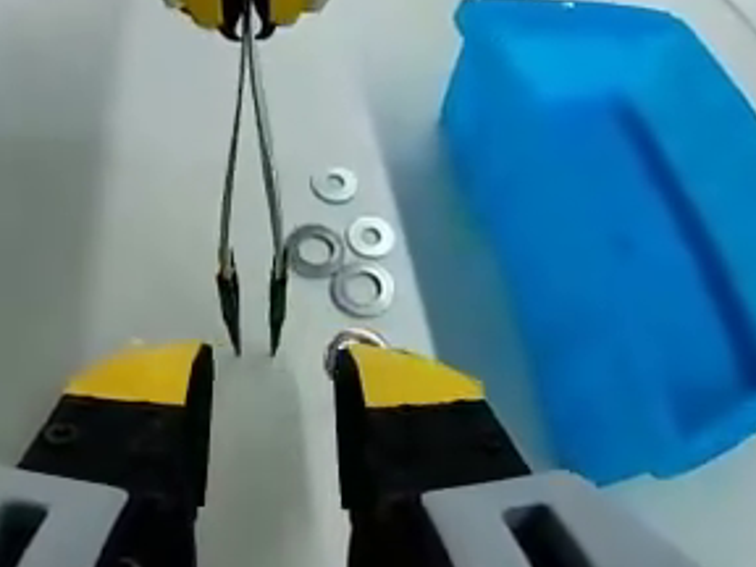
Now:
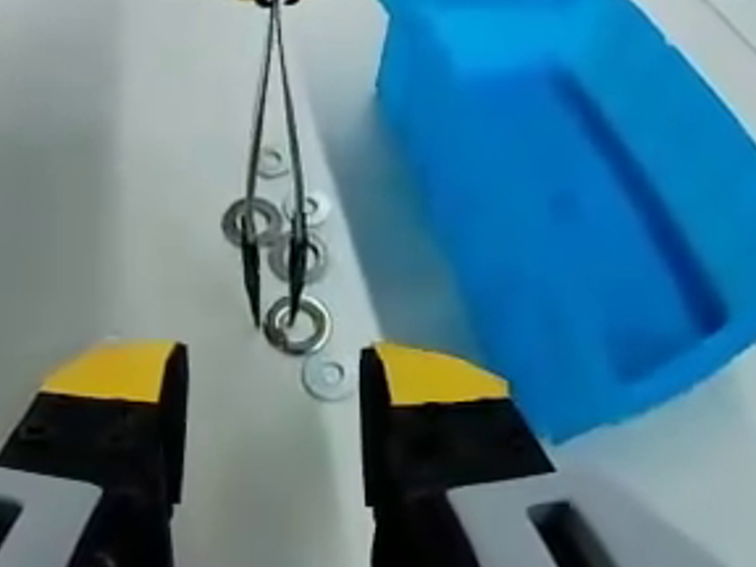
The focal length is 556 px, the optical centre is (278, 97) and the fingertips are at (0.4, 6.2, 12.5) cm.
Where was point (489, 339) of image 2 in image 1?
[549, 385]
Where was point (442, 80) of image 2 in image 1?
[513, 110]
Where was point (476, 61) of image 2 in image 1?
[547, 93]
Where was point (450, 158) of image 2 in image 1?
[524, 201]
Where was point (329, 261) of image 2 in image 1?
[391, 295]
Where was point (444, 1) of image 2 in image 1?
[521, 28]
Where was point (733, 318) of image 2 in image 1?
out of view
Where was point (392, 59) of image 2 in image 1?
[461, 86]
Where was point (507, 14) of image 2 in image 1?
[579, 44]
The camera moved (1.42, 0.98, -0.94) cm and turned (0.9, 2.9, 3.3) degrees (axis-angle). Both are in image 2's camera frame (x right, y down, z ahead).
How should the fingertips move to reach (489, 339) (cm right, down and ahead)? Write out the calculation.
In image 1: (549, 385)
Lens distortion: too large to triangulate
Depth ≈ 14.2 cm
Right of the camera ≈ 6.1 cm
Down from the camera ≈ 7.0 cm
From the fingertips = (right, down, depth) - fingertips = (6.1, 7.0, 14.2) - (0.4, 6.2, 12.5) = (5.7, 0.8, 1.7) cm
Between the fingers? no
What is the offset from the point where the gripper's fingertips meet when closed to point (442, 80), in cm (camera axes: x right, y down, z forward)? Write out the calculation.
In image 1: (513, 110)
Lens distortion: too large to triangulate
Depth ≈ 16.4 cm
Right of the camera ≈ 5.0 cm
Down from the camera ≈ -0.5 cm
From the fingertips = (right, down, depth) - fingertips = (5.0, -0.5, 16.4) - (0.4, 6.2, 12.5) = (4.6, -6.7, 3.9) cm
Between the fingers? no
